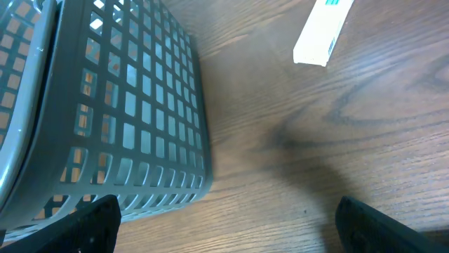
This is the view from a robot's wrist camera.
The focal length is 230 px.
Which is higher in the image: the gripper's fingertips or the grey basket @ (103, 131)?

The grey basket @ (103, 131) is higher in the image.

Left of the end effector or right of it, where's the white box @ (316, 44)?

Right for the white box.

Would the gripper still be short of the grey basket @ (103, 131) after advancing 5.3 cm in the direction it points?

Yes

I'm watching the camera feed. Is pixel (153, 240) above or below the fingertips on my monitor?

In the image, pixel (153, 240) is below the fingertips.

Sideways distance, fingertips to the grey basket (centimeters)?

Best guess: 10.0 cm left.

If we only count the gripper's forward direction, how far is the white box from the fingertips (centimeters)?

28.3 cm ahead.

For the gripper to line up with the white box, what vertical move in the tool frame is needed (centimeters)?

Approximately 3.3 cm up.

